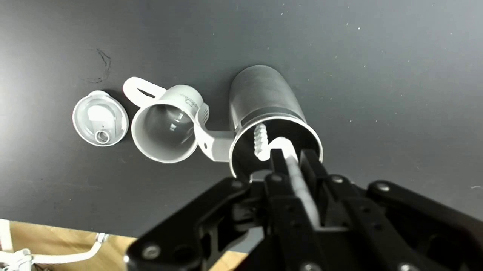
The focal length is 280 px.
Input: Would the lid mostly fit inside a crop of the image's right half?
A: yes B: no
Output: B: no
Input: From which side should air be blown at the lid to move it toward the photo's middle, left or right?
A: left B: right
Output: A: left
